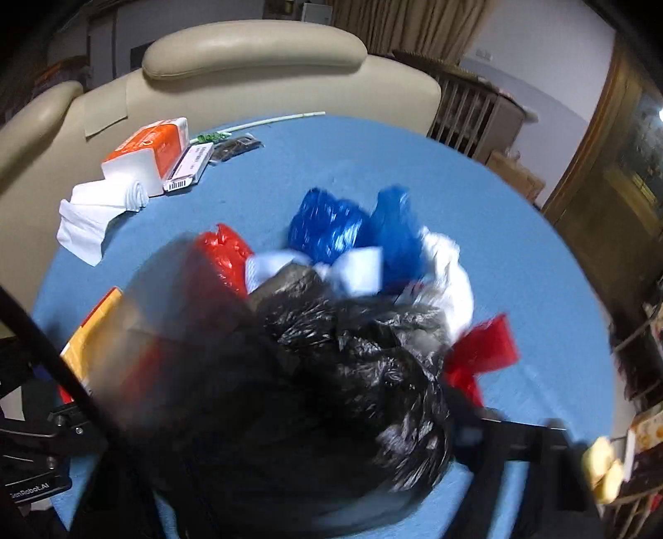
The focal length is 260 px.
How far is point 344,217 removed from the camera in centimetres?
16.4

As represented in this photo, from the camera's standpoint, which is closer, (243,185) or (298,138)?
(243,185)

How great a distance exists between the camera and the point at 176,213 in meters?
0.237

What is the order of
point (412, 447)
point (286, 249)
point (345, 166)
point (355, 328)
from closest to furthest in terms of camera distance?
point (412, 447)
point (355, 328)
point (286, 249)
point (345, 166)

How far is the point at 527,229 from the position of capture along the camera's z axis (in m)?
0.345

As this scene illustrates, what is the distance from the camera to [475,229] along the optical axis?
0.299 meters

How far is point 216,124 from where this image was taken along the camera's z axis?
0.419m

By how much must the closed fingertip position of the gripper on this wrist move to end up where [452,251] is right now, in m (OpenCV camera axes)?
(0.064, -0.059, 0.001)

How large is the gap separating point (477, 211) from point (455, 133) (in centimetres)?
178.1

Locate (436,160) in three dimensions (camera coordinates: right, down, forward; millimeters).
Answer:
(201, -260, 427)

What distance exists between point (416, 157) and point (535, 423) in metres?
0.452

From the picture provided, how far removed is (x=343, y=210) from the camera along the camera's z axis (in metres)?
0.165

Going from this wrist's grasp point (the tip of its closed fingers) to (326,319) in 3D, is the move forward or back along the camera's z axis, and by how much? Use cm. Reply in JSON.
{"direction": "back", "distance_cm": 3.4}

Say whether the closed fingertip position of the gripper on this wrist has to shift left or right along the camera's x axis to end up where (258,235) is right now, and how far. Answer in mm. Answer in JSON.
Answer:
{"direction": "left", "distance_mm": 74}

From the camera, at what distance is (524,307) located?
23.0 cm

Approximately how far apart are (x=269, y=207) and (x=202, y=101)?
376 mm

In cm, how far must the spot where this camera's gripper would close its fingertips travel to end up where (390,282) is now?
5.5

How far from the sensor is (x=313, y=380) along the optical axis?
7.7 cm

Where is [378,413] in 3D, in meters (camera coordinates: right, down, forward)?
(0.013, 0.036, 0.069)

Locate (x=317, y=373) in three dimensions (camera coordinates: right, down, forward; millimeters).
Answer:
(-6, 26, 78)

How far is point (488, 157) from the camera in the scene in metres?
1.568

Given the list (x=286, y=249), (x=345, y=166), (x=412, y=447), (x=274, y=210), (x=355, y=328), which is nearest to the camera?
(x=412, y=447)

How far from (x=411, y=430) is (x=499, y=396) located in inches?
6.17

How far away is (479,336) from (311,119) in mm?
562

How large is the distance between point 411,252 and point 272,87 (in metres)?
0.541

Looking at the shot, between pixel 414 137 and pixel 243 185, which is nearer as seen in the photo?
pixel 243 185
